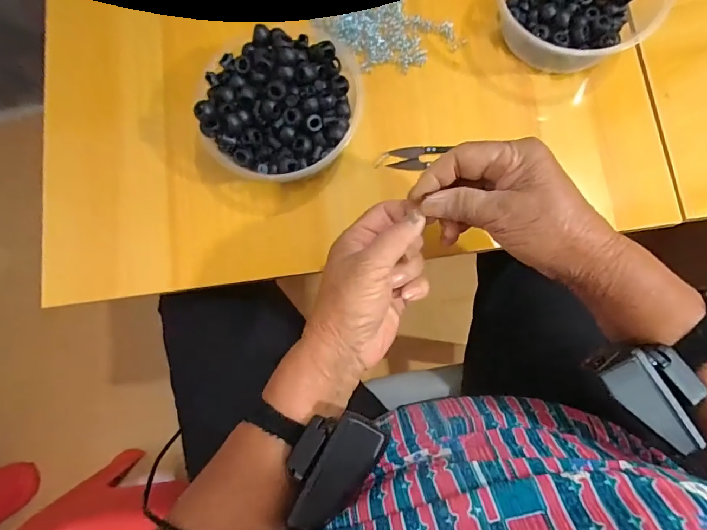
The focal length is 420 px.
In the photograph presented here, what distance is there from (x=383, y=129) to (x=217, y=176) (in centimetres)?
16.8

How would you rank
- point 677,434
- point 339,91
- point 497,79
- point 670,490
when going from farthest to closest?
1. point 497,79
2. point 339,91
3. point 677,434
4. point 670,490

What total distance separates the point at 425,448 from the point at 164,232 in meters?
0.307

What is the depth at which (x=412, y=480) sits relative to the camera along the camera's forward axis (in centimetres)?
24.7

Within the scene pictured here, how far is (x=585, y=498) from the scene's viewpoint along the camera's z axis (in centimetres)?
19.8

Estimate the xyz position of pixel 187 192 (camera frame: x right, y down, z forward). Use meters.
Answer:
(-0.163, -0.072, 0.408)

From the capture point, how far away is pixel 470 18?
0.412 metres

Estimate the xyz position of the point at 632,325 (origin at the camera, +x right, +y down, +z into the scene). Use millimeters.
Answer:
(167, 36, 248)

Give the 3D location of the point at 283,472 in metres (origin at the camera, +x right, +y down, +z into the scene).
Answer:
(-0.042, 0.124, 0.248)

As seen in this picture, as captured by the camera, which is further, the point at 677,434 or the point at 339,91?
the point at 339,91

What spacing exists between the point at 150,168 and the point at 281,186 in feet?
0.439

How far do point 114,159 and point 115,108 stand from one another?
2.19 inches

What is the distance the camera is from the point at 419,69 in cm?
40.3

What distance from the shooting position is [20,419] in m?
1.152

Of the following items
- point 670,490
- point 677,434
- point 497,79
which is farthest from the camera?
point 497,79

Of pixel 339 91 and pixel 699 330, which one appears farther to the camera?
pixel 339 91

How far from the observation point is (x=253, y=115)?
0.357 metres

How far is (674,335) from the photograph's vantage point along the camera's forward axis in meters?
0.236

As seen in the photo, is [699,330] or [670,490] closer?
[670,490]

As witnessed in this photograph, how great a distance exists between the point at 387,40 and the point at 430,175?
0.200 meters

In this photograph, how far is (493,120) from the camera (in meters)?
0.390

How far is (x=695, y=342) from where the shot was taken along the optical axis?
234 mm

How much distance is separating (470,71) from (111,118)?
1.172 feet
